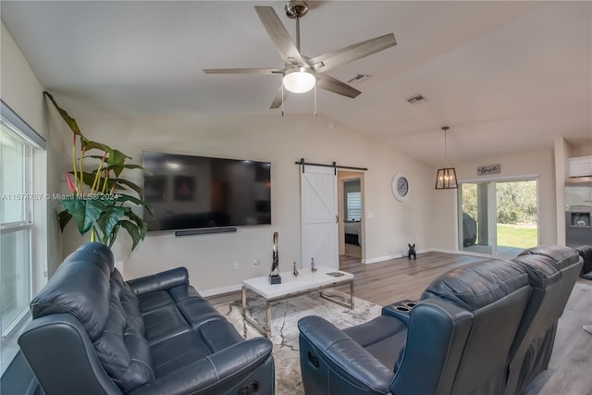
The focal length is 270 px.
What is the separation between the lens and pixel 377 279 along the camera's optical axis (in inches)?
187

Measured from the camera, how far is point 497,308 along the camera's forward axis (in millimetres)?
1111

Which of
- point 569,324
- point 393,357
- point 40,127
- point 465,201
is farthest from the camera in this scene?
point 465,201

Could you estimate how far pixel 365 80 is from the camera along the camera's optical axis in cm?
367

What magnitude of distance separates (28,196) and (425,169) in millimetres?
7847

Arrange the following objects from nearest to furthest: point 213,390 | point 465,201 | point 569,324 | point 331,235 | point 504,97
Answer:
point 213,390 < point 569,324 < point 504,97 < point 331,235 < point 465,201

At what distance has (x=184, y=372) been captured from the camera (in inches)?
48.4

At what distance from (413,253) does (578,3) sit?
5.22m

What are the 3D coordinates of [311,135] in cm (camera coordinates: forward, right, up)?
(521, 30, 121)

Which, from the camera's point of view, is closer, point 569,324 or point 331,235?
point 569,324

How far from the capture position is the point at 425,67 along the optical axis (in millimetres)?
3514

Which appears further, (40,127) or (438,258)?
(438,258)

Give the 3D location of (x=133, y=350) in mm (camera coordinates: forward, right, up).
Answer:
(1404, -850, -799)

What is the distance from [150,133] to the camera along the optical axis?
3.66m

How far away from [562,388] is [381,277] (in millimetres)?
2980

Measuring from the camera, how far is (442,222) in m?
7.36

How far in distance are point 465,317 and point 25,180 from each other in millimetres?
3260

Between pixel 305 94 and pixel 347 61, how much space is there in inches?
83.5

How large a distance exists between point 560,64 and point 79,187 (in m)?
5.69

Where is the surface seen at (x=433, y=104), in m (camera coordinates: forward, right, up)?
(4.43, 2.27, 1.53)

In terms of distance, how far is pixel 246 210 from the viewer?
4.32 metres

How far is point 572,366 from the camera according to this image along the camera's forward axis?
2.21 meters

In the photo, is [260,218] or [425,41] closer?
[425,41]
